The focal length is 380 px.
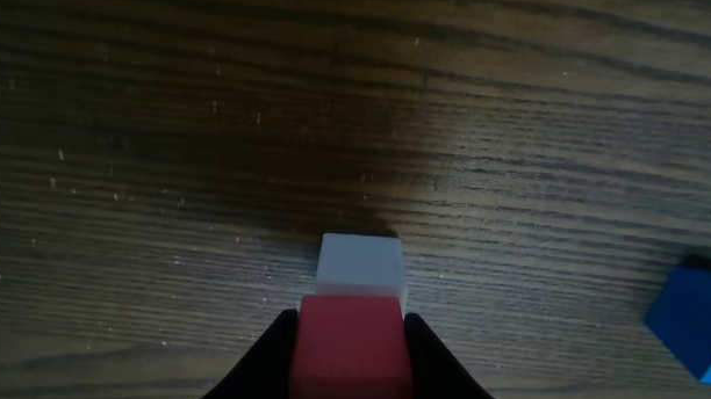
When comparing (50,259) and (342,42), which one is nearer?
(342,42)

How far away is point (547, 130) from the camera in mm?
110

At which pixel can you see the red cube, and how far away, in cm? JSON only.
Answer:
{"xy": [349, 349], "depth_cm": 8.1}

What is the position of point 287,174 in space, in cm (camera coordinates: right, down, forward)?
(-2.1, -0.8, 11.7)

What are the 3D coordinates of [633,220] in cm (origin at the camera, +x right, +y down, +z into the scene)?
(8.9, 0.7, 12.2)

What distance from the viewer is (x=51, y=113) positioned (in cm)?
11.0

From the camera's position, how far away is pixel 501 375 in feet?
0.500

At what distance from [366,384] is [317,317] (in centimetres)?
2.0

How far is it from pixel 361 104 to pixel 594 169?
0.073m

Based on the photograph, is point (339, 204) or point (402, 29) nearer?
point (402, 29)

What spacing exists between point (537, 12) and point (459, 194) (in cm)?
5.4

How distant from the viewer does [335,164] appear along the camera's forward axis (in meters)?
0.116

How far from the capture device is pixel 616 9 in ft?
0.318

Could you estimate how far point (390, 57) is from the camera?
10.3 centimetres

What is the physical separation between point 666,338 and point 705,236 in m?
0.036

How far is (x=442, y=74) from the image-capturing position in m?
0.104

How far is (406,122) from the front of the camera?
0.361 feet

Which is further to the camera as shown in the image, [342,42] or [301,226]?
[301,226]

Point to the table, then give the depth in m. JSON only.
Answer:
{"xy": [157, 125], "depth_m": 0.112}
